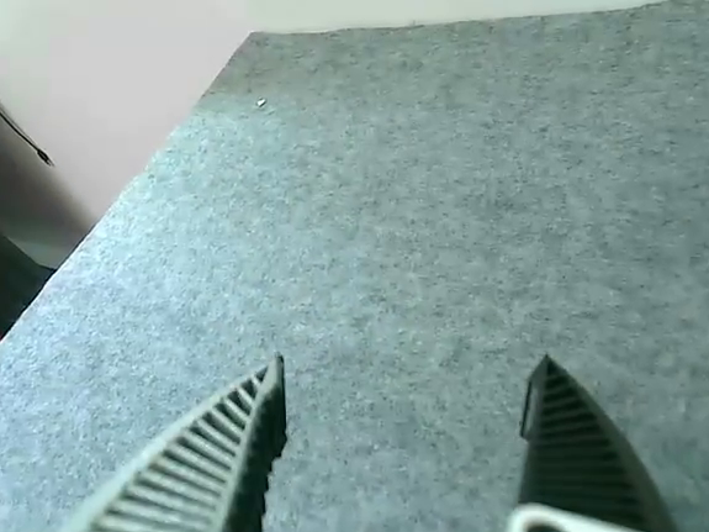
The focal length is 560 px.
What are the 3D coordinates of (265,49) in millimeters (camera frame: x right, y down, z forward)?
(-91, -220, 572)

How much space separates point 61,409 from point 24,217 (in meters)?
1.405

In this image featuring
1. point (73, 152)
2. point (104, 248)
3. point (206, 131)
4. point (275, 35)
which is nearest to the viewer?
point (104, 248)

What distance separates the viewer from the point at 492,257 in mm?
315

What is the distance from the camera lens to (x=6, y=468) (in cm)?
33.7

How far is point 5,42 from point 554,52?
34.13 inches

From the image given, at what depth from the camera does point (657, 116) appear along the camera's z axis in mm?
336

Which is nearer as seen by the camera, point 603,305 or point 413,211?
point 603,305

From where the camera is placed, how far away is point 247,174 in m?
0.449

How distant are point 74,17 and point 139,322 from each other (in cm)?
56.8

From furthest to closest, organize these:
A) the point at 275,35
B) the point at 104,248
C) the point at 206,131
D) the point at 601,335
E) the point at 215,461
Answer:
the point at 275,35 → the point at 206,131 → the point at 104,248 → the point at 601,335 → the point at 215,461

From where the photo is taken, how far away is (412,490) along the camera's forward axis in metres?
0.251

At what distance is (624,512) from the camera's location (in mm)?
79

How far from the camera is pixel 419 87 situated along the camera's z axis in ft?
1.448

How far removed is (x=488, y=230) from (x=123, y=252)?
0.934 ft

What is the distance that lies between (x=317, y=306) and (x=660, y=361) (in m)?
0.181

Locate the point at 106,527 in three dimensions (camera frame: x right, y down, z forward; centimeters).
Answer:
(-3.5, 3.7, 7.8)

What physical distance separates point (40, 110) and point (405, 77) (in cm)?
83.7

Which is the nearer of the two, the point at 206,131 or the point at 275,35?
the point at 206,131

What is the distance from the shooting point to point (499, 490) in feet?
0.783

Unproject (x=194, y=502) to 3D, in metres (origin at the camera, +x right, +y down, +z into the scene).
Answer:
(-0.024, 0.036, 0.083)

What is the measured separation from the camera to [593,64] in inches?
15.15

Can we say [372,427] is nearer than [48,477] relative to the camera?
Yes
